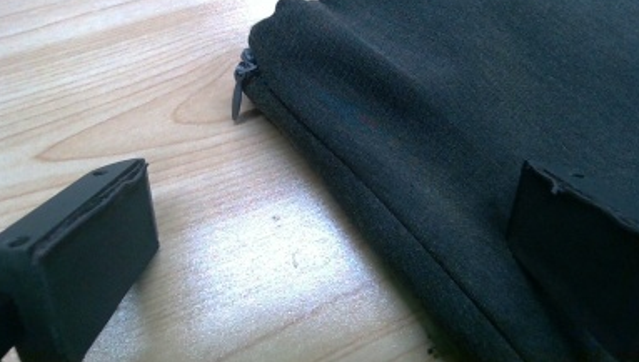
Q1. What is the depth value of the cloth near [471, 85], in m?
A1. Roughly 0.104 metres.

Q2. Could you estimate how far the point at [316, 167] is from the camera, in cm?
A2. I'd estimate 9.7 centimetres.

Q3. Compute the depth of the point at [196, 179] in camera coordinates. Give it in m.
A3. 0.102 metres from the camera.

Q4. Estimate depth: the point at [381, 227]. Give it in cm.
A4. The depth is 8.6 centimetres.

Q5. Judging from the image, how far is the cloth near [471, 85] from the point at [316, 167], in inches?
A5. Roughly 2.0 inches.

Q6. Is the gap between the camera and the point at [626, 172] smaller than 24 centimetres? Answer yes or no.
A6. yes

